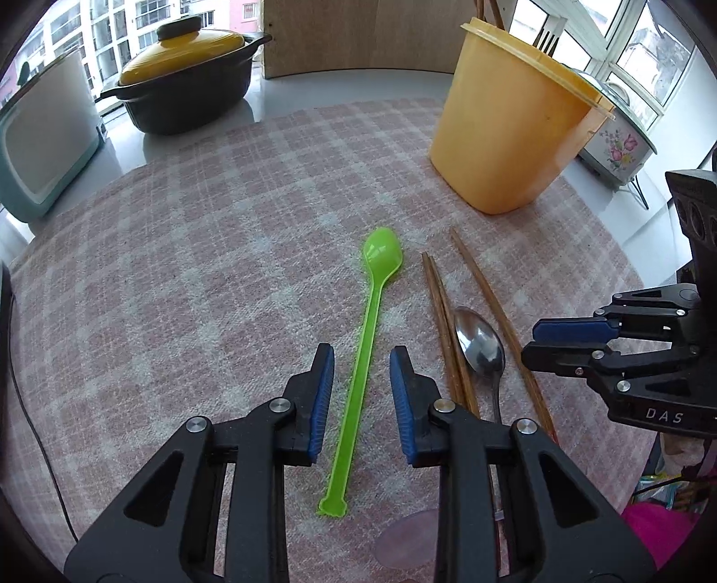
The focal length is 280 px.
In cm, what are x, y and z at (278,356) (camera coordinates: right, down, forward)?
(-4.2, 3.8, 13.6)

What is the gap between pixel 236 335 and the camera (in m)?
0.136

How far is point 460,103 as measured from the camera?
16.6 cm

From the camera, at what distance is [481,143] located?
167mm

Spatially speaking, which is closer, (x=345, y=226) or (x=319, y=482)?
(x=319, y=482)

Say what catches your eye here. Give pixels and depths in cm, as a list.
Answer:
- green spoon [364, 358]: 14.2 cm

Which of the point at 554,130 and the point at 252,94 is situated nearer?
the point at 554,130

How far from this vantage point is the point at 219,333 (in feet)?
0.443

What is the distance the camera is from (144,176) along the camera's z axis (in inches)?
6.99

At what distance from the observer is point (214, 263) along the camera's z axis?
0.502 feet

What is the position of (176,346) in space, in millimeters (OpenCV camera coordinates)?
(-102, 35, 126)

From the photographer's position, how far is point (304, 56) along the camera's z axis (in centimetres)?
28.8

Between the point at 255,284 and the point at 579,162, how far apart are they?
0.560 metres

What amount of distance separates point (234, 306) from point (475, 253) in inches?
6.54

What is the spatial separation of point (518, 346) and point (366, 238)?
125 mm

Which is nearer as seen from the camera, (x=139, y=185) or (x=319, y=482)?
(x=319, y=482)

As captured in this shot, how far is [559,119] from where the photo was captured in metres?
0.114
